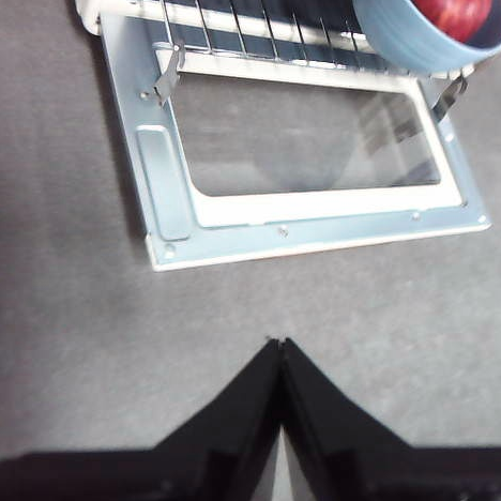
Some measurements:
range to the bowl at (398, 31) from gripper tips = 10.9 inches.
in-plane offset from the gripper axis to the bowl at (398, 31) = Right: 3.0 inches, then up: 3.8 inches.
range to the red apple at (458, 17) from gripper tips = 12.8 inches.
